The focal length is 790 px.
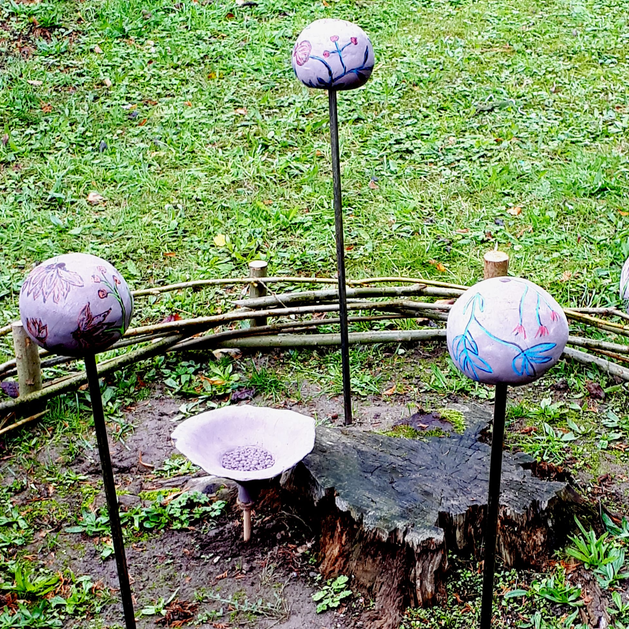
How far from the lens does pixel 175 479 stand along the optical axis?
3.49 meters

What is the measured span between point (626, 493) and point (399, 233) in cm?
249

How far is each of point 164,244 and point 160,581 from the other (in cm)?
274

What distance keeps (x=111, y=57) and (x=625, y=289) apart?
246 inches

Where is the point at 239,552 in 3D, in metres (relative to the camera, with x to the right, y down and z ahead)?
(-0.29, 0.93, 3.08)

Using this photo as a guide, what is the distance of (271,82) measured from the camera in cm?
697

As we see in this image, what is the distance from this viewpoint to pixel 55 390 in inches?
149

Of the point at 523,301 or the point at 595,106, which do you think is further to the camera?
the point at 595,106

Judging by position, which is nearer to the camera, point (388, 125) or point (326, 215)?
point (326, 215)

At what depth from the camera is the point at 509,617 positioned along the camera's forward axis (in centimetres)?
278

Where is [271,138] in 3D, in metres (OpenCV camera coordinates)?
(-0.34, -1.41, 6.35)

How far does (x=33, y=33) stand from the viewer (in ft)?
24.0

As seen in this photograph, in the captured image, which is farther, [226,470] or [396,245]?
[396,245]

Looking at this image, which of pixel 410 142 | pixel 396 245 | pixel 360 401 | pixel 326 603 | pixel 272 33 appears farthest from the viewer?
pixel 272 33

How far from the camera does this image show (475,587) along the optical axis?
9.35 ft

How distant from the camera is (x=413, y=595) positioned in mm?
2801

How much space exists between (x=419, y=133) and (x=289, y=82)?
4.44 feet

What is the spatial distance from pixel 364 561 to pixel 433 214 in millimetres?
3168

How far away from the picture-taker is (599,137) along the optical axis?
246 inches

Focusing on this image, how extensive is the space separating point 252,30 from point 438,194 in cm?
302

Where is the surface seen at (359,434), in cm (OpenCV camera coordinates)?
(19, 50, 326)

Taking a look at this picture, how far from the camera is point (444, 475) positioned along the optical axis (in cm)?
300

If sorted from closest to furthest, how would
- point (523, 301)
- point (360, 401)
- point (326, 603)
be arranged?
1. point (523, 301)
2. point (326, 603)
3. point (360, 401)
